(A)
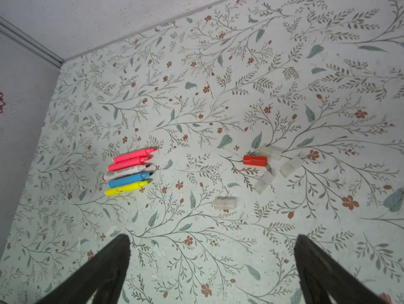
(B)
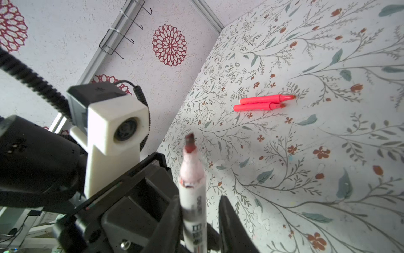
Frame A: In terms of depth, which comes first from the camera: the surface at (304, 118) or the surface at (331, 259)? the surface at (331, 259)
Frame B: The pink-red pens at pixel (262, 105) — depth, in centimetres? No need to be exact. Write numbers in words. twenty-eight centimetres
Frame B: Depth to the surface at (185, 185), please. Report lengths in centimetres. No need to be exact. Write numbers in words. seven centimetres
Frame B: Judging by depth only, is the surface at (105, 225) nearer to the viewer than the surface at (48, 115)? yep
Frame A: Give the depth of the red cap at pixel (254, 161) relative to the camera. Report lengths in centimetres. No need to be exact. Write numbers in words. twenty-eight centimetres
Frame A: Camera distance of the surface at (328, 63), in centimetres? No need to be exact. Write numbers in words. twenty-eight centimetres
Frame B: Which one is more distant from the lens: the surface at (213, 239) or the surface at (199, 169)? the surface at (213, 239)
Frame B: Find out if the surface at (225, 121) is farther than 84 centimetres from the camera nope
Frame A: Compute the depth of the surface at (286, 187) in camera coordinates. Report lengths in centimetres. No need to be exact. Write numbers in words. twenty-six centimetres
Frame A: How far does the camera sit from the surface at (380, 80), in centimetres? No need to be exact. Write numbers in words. twenty-four centimetres
